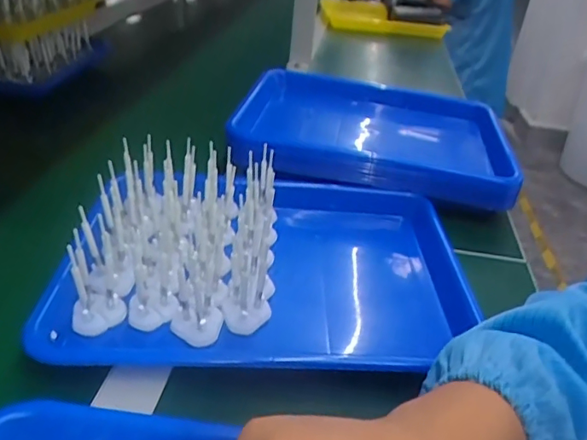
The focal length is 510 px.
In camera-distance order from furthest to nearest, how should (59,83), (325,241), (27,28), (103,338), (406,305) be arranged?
(59,83), (27,28), (325,241), (406,305), (103,338)

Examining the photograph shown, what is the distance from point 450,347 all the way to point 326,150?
299mm

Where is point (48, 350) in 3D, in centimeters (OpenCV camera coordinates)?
(-15.6, 8.4, 33.9)

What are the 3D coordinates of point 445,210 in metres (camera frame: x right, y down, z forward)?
(0.169, -0.011, 0.558)

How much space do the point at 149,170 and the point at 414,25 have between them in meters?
0.999

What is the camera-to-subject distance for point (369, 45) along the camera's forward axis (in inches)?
51.59

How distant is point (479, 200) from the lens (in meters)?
0.548

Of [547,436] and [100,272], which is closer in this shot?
[547,436]

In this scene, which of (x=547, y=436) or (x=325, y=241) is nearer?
(x=547, y=436)

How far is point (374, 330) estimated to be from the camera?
0.420 metres

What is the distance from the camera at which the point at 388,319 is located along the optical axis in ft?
1.418

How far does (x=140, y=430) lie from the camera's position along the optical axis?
30.2 centimetres

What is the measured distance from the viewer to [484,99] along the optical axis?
245.2 cm

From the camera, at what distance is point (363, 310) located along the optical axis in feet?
1.429

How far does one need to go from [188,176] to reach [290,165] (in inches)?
4.84

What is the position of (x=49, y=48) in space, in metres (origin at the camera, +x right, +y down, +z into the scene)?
(-0.345, -0.244, 0.751)

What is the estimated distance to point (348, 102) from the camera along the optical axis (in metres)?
0.723

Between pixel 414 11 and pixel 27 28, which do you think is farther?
pixel 414 11

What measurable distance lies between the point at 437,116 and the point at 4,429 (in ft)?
2.045

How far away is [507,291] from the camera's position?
0.543 m

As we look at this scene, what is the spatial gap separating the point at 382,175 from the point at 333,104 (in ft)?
0.705

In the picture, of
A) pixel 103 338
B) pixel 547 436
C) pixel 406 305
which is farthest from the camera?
pixel 406 305

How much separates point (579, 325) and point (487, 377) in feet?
0.225
